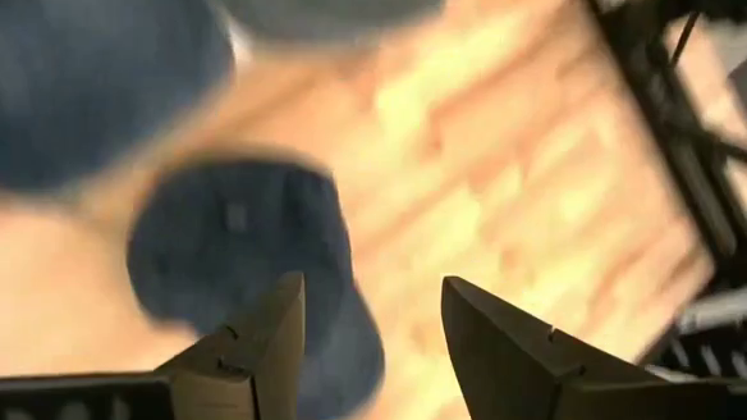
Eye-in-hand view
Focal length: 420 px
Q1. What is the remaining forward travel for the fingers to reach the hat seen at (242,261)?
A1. Around 23.7 cm forward.

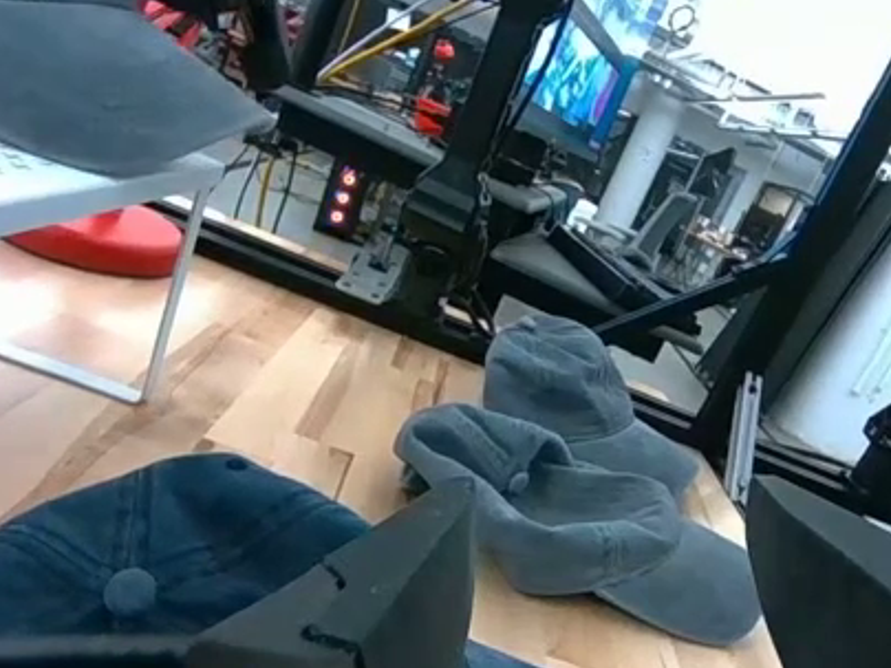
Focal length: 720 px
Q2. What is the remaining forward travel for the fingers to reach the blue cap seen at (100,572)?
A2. Around 12.6 cm forward.

